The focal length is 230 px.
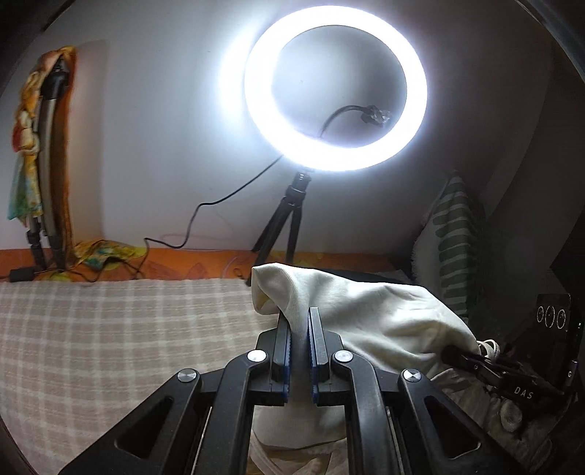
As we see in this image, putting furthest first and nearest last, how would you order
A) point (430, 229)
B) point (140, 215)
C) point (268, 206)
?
point (430, 229) > point (268, 206) > point (140, 215)

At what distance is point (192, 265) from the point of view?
37.0cm

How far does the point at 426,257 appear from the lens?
676 mm

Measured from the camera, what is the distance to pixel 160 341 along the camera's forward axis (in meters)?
0.24

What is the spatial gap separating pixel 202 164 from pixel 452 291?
782 mm

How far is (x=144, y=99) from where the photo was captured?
19.4cm

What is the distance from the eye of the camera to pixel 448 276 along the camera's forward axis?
2.051 feet

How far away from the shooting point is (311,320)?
0.10m

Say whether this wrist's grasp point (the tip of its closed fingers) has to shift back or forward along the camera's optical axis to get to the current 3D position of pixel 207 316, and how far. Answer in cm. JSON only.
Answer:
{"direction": "forward", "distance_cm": 17.5}

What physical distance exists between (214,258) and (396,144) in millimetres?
375

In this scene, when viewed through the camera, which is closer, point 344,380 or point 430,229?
point 344,380

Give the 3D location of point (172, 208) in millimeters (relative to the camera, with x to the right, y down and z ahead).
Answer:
(-200, -73, 324)

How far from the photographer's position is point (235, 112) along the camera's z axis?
10.48 inches

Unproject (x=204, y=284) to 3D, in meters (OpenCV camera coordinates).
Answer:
(-0.149, 0.054, 0.348)

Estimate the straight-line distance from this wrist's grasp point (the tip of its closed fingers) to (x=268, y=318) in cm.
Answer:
23.5

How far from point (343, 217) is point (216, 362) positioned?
408mm

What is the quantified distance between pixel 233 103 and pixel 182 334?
32.8 cm

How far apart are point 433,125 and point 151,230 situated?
2.242ft

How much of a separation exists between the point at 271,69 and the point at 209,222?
269 mm

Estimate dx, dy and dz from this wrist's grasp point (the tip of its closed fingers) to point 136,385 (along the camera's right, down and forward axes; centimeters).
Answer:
(-18.4, 12.1, 4.7)

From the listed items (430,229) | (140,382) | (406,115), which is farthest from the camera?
(430,229)

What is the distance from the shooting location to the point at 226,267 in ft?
1.33

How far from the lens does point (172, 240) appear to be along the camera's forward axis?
363 millimetres

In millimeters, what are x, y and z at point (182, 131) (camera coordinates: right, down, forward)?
(-157, -169, 252)

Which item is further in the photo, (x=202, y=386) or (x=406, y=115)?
(x=406, y=115)

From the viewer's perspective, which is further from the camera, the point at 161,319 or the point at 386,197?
the point at 386,197

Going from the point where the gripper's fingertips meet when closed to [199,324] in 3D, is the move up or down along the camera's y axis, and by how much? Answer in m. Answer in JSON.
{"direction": "down", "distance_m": 0.069}
